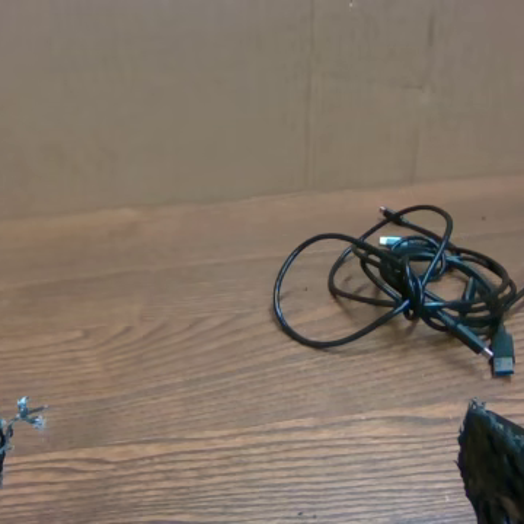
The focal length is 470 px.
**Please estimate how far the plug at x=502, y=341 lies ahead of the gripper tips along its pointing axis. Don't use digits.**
twenty-one centimetres

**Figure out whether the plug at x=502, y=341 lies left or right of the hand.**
right

